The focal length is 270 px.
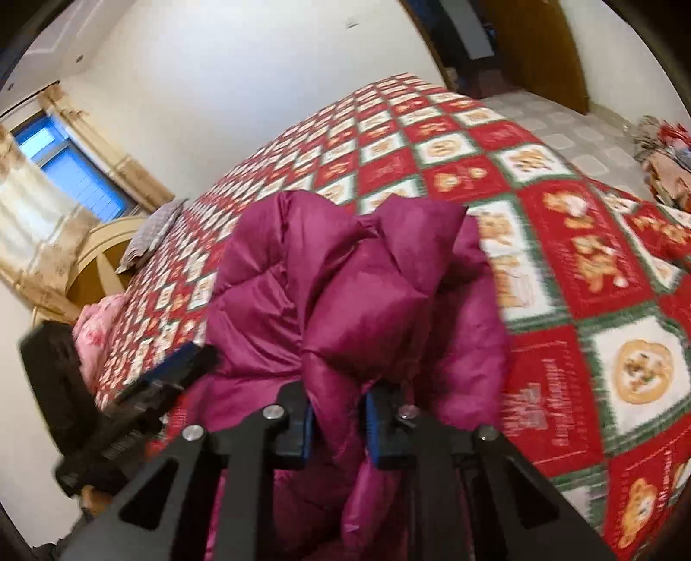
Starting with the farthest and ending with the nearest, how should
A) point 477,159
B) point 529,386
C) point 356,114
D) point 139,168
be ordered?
1. point 139,168
2. point 356,114
3. point 477,159
4. point 529,386

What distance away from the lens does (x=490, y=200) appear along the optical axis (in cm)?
21.4

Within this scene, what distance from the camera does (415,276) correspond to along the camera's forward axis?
10.5 cm

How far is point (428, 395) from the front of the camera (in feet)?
0.437

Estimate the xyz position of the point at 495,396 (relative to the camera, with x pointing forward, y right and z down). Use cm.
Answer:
(11.6, 8.4, 5.4)

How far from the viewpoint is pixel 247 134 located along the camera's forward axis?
6.006 feet

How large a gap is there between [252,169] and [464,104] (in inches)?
35.79

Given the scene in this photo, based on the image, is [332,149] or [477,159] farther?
[332,149]

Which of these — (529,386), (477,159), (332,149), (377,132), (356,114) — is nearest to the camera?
(529,386)

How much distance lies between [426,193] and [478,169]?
7.2cm

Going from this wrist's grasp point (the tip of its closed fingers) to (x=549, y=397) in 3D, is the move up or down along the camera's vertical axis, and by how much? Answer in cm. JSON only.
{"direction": "down", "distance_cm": 2.2}

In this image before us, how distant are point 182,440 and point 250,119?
2330mm

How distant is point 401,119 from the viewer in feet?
1.488

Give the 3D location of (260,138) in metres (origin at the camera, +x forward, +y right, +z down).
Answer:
(1.873, -0.649, -1.304)

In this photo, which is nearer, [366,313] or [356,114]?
[366,313]

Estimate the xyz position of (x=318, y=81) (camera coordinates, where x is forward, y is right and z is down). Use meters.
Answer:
(1.530, -0.150, -1.618)

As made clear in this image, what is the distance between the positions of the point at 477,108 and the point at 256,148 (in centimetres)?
206.5

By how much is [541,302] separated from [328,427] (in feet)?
0.512

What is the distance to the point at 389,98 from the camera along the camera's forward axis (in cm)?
62.3

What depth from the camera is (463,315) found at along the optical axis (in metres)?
0.141

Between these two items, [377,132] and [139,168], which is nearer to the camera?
[377,132]

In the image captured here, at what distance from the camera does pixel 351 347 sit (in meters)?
0.090

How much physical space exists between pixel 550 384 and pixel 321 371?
0.133m

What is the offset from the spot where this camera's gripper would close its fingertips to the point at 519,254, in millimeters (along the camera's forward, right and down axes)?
(38, 138, -67)

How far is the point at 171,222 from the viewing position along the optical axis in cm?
144.1

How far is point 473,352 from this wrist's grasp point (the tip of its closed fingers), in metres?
0.074

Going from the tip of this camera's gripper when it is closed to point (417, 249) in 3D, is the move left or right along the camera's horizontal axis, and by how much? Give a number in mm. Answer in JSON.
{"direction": "right", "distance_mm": 33}
